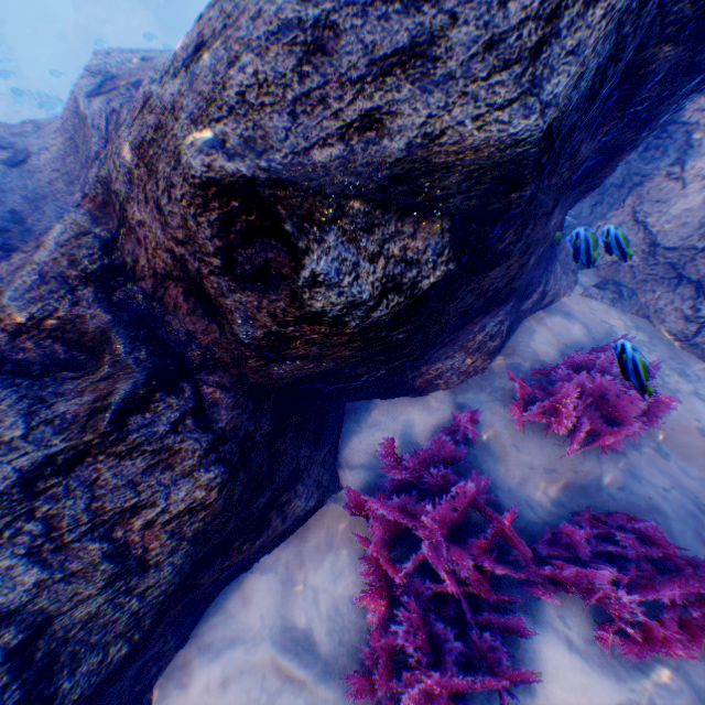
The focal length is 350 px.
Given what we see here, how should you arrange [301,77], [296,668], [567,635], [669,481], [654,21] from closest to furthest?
[301,77] < [654,21] < [567,635] < [296,668] < [669,481]

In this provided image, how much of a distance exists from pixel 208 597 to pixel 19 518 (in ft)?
6.41

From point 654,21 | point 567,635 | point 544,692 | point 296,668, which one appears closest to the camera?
point 654,21

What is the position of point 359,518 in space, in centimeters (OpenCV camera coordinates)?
(7, 161, 342)

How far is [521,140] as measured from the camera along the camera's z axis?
1.45 metres

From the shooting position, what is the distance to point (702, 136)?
436cm

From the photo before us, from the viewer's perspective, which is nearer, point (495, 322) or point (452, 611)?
point (452, 611)

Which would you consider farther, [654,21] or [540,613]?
[540,613]

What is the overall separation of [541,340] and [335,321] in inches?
139

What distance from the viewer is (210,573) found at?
8.93 feet

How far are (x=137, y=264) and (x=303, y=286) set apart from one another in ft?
4.34

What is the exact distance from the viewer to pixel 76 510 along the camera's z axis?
79.1 inches

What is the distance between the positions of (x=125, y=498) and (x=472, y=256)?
8.08 ft

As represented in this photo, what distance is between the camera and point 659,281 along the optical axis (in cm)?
486

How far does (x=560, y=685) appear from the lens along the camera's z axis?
241 cm

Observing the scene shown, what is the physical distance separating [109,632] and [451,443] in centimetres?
278

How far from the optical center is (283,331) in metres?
1.99

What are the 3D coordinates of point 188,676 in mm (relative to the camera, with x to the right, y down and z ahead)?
(-1406, 2788, 3029)

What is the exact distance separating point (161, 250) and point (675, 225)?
5.93 meters

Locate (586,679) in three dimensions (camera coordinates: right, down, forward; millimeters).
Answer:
(1612, 2249, 2428)

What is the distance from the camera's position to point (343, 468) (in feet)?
12.5

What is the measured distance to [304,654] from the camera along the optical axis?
2.90 meters
